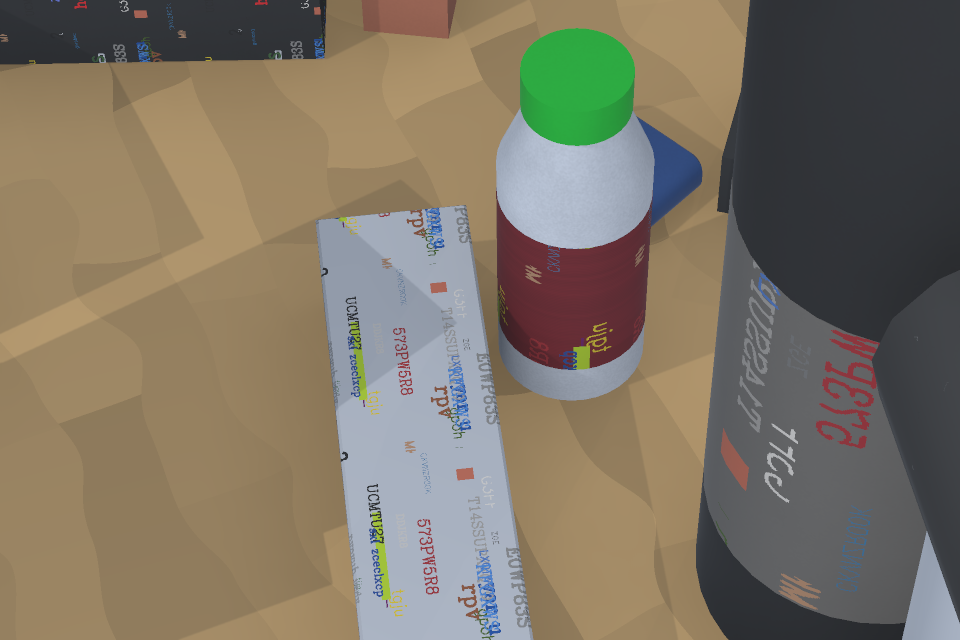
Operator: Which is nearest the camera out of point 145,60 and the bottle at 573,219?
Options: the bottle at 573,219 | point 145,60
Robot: the bottle at 573,219
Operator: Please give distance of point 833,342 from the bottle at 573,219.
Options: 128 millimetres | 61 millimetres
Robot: 128 millimetres
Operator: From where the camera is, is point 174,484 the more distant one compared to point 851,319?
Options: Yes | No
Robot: Yes
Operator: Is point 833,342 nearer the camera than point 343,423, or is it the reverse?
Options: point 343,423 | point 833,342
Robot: point 833,342
